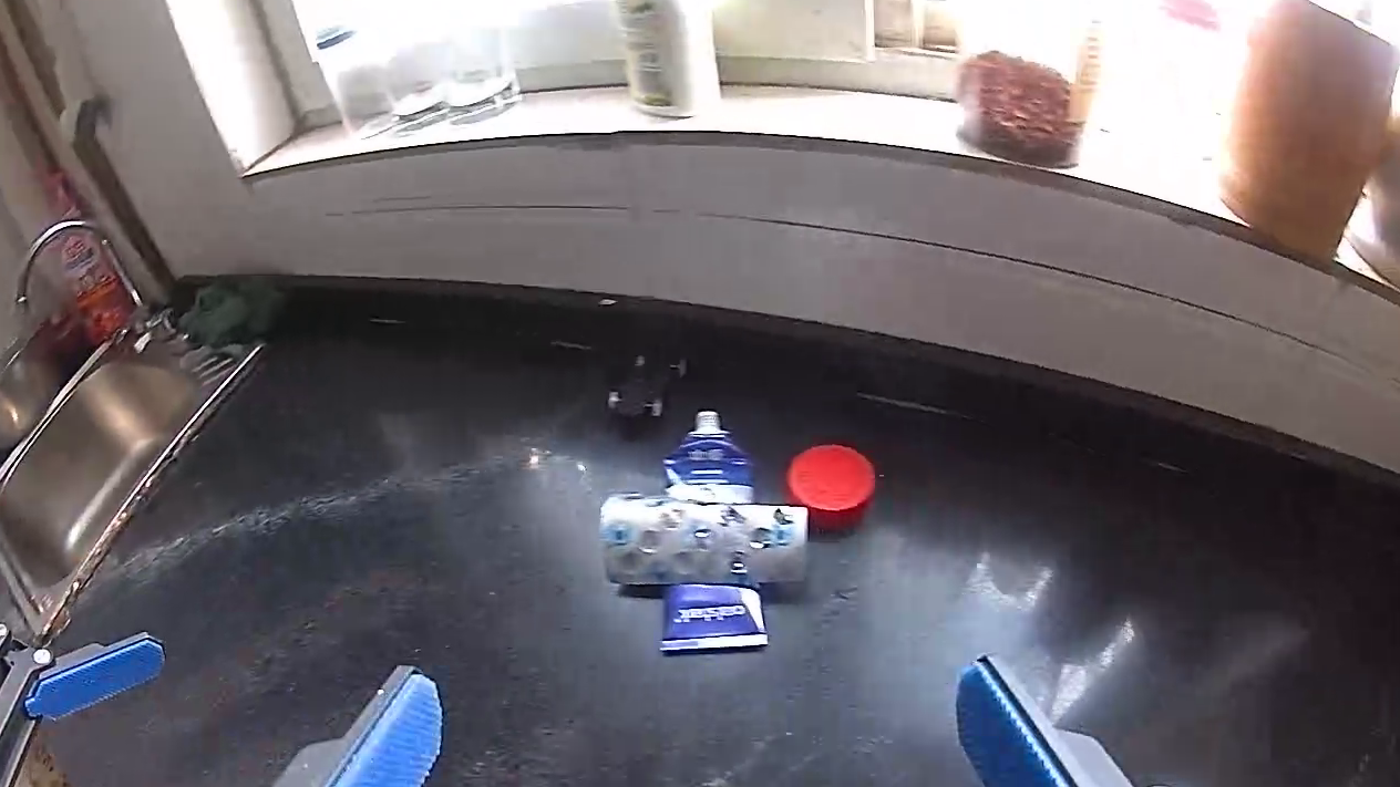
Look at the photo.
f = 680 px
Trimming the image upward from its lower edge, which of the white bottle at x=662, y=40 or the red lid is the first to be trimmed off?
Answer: the red lid
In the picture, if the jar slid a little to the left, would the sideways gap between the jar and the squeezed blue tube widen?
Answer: no
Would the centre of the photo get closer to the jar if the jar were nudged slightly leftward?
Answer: yes
